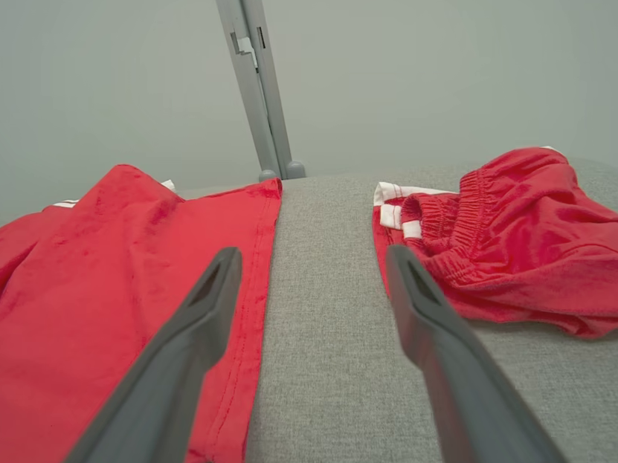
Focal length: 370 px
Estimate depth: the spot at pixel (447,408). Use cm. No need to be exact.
7

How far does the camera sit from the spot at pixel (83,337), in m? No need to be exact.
0.25

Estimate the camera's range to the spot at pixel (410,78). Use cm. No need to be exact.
65

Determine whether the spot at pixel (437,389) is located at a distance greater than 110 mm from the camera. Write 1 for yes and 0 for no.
0

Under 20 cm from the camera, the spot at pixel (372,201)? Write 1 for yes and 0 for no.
0

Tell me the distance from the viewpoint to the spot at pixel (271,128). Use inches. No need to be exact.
28

